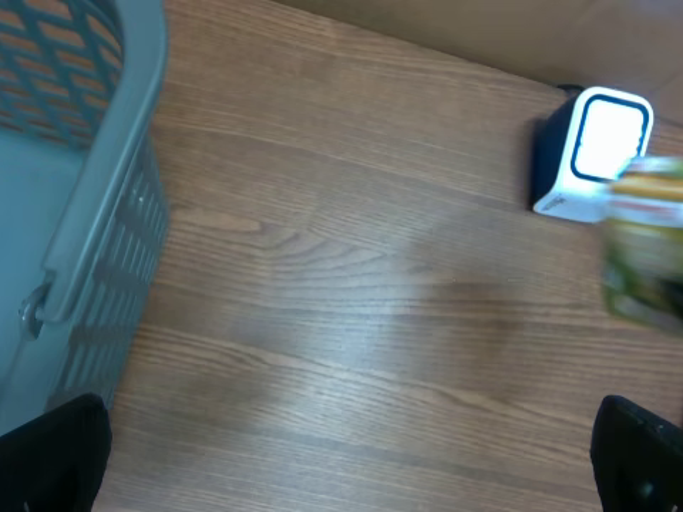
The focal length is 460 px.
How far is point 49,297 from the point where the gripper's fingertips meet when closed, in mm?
138

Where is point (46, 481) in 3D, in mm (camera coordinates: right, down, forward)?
(-51, 39, 79)

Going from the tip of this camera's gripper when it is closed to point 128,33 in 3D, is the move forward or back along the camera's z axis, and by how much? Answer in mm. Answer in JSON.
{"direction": "forward", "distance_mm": 102}

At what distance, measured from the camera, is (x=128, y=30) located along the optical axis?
7.76 inches

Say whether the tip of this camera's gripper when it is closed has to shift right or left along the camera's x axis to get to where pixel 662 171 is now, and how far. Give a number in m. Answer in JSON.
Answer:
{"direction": "right", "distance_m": 0.204}

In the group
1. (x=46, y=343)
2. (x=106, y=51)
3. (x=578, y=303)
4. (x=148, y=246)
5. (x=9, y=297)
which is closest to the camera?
(x=46, y=343)

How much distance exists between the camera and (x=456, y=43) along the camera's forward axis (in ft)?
1.726

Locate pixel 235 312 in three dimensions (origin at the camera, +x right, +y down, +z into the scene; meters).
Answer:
(-0.104, 0.055, 0.452)

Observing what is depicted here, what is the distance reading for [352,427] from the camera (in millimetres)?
450

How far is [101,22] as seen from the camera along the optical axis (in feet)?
0.753

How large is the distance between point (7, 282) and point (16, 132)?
0.138 m

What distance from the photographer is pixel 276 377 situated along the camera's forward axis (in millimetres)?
447

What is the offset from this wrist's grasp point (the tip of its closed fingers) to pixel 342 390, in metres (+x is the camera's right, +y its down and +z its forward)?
(0.001, 0.098, 0.359)

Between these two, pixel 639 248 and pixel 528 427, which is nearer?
pixel 639 248

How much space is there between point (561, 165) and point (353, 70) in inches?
9.66

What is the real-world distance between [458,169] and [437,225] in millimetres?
71

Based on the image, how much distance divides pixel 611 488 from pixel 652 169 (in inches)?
10.94

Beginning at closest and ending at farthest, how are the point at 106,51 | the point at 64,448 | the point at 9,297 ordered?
the point at 64,448 < the point at 106,51 < the point at 9,297

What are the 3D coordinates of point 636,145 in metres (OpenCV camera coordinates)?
(0.301, -0.112, 0.466)

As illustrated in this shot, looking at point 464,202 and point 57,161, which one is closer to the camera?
point 57,161

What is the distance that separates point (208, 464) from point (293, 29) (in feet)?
1.512

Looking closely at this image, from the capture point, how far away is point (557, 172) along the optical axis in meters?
0.470

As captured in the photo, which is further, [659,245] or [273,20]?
[273,20]

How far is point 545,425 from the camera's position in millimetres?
480

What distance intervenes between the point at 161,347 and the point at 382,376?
215mm

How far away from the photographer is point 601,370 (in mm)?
500

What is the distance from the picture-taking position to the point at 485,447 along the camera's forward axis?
466 mm
